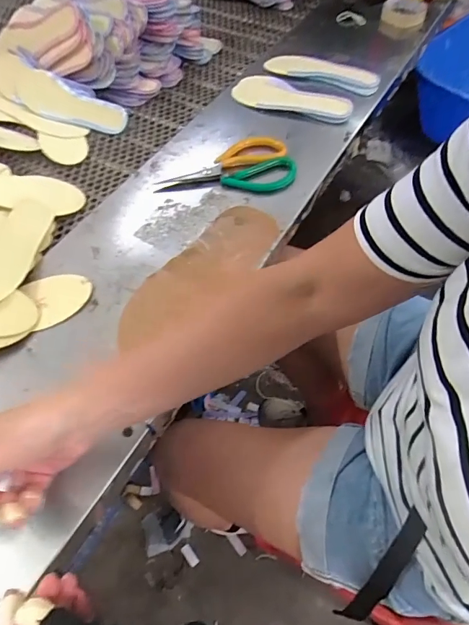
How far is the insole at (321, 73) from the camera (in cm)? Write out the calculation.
Opposite edges: (267, 60), (378, 86)
Real size: about 19.4 cm
Size in the image = sqrt((378 - 267)^2 + (86 - 60)^2) = 114 px
Focal length: about 410 px
Distance = focal length * real size / size in the image = 410 * 19.4 / 114 = 69.8 cm
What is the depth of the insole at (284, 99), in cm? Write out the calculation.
Opposite edges: (233, 86), (353, 109)
Real size: about 19.5 cm
Size in the image = sqrt((353 - 233)^2 + (109 - 86)^2) = 122 px
Distance = focal length * real size / size in the image = 410 * 19.5 / 122 = 65.5 cm
